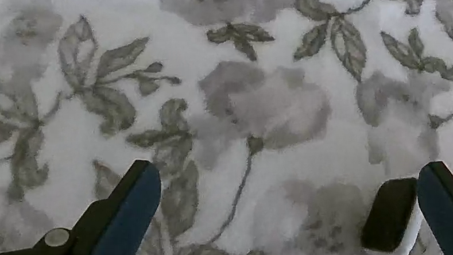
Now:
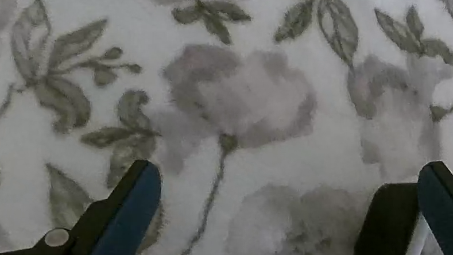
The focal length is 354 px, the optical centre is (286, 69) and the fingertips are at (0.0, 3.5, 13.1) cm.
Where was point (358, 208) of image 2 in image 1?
[365, 200]
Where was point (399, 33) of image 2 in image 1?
[402, 52]
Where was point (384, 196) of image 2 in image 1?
[387, 190]
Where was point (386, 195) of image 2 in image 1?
[388, 189]
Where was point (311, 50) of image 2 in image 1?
[325, 67]
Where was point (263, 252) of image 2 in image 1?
[283, 237]
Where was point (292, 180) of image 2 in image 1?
[309, 175]
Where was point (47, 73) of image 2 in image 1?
[95, 83]
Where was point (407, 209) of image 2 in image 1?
[406, 199]
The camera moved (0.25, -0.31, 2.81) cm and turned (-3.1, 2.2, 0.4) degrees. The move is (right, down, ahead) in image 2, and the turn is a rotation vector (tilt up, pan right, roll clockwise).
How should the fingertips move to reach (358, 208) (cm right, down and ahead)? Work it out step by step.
In image 1: (365, 200)
Lens distortion: large, but it mostly cancels out here
Corrected for the turn = (365, 200) rotated by (3.1, -2.2, -0.4) degrees = (350, 177)
Shift in y = 177 - 208 = -31 px
Pixels from centre = 177 - 69 = 108 px
Depth = (focal length * move down - pixels from centre * move ahead) / shift = (354 * (-0.31) - 108 * 2.81) / (-31) = (-109.74 - 303.48) / (-31) = -413.22 / (-31) = 13.3 cm
Right of the camera ≈ 2.9 cm
Down from the camera ≈ 5.6 cm
Offset = (right, down, depth) - fingertips = (2.9, 5.6, 13.3) - (0.0, 3.5, 13.1) = (2.9, 2.1, 0.2) cm
Would the fingertips close on that exact spot? no
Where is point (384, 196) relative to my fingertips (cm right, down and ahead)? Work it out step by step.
In image 1: (387, 190)
Lens distortion: large, but it mostly cancels out here
Corrected for the turn = (387, 190) rotated by (3.1, -2.2, -0.4) degrees = (372, 167)
Shift in y = 167 - 196 = -29 px
Pixels from centre = 167 - 69 = 98 px
Depth = (focal length * move down - pixels from centre * move ahead) / shift = (354 * (-0.31) - 98 * 2.81) / (-29) = (-109.74 - 275.38) / (-29) = -385.12 / (-29) = 13.3 cm
Right of the camera ≈ 4.0 cm
Down from the camera ≈ 5.2 cm
Offset = (right, down, depth) - fingertips = (4.0, 5.2, 13.3) - (0.0, 3.5, 13.1) = (4.0, 1.7, 0.2) cm
Would the fingertips close on that exact spot? maybe
